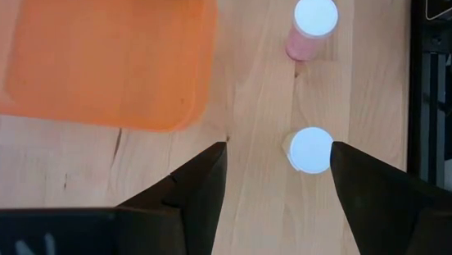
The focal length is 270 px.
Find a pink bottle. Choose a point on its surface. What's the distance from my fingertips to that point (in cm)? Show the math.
Where the fingertips would meet: pixel (277, 156), depth: about 11.0 cm
Pink bottle: pixel (314, 22), depth: about 16.0 cm
Forward = object depth - fingertip depth = 16.0 - 11.0 = 5.0 cm
Right of the fingertips: about 2.7 cm
Down from the fingertips: about -7.2 cm
Distance = sqrt(forward^2 + right^2 + down^2) = sqrt(5.0^2 + 2.7^2 + (-7.2)^2) = 9.2 cm
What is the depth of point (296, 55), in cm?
20.9
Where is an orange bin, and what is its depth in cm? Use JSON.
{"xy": [101, 24], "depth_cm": 22.4}
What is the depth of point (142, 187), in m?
0.211
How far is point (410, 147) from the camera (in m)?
0.216
